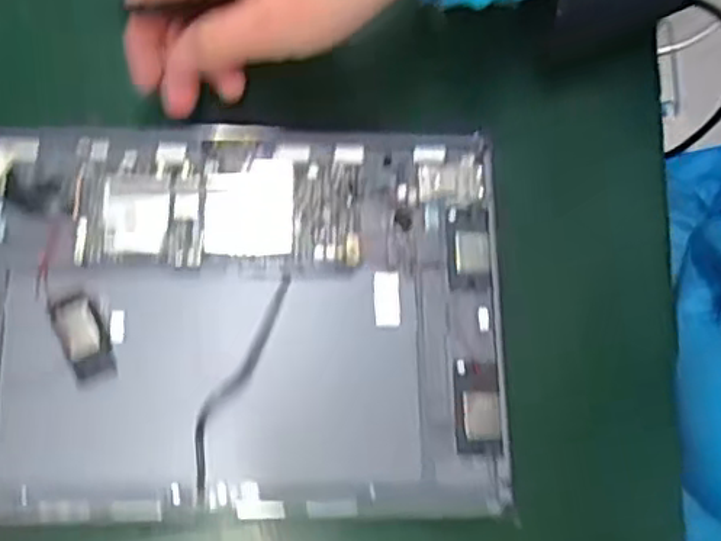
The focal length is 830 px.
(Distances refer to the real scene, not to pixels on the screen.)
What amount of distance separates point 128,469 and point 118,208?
0.372ft

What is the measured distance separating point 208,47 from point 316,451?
0.174 metres

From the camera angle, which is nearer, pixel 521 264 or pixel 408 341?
pixel 408 341

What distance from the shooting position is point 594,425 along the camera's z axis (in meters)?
0.514

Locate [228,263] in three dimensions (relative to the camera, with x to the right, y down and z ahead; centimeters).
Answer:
(-5.8, -0.3, 35.8)

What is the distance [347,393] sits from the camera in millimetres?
353

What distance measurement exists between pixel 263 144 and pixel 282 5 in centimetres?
6.7

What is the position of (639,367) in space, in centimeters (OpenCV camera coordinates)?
(16.7, 5.9, 50.8)

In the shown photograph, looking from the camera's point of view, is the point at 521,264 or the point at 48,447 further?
the point at 521,264

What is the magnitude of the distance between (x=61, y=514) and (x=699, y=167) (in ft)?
1.474

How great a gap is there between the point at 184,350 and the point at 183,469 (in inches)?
1.97

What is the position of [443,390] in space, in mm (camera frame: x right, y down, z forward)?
(35, 52, 356)

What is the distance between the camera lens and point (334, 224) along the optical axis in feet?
1.210

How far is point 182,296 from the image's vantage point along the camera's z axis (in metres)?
0.355

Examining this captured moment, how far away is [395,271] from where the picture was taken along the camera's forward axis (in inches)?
14.54

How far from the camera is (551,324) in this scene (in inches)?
19.96

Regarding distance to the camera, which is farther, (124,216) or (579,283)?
(579,283)

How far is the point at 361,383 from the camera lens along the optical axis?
355 millimetres

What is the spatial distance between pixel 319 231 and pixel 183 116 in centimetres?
8.3

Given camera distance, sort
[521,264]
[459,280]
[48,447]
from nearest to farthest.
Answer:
[48,447], [459,280], [521,264]

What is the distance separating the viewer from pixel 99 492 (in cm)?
32.7

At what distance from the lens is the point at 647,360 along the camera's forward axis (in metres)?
0.506

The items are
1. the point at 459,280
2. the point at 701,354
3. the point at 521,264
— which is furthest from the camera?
the point at 521,264
